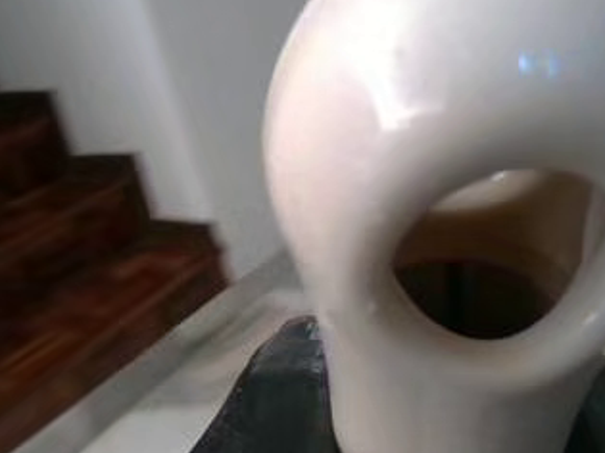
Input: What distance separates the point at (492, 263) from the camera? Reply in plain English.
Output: Looking through the camera, the point at (492, 263) is about 62 mm away.
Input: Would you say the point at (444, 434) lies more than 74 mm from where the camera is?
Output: Nope
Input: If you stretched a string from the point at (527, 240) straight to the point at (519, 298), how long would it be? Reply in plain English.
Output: The estimated distance from the point at (519, 298) to the point at (527, 240) is 5 mm.
